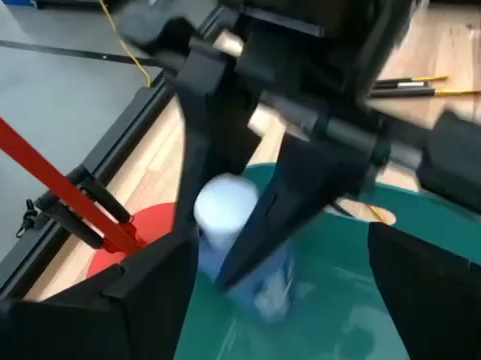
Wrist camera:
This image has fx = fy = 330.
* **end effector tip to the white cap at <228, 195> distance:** 42 mm.
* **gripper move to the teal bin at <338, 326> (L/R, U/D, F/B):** Right by 57 mm / down by 143 mm / forward by 110 mm.
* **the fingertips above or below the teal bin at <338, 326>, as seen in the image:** Above.
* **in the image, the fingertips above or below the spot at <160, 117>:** Below.
